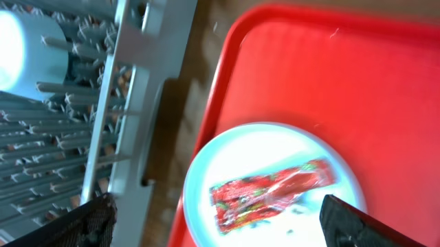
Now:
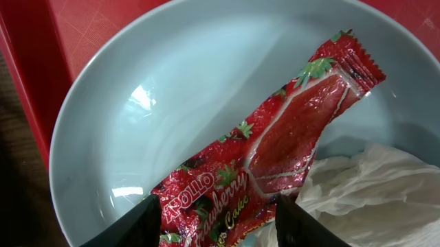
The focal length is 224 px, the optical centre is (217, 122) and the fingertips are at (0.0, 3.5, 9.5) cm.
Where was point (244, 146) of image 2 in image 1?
[270, 183]
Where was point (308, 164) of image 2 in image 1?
[291, 202]
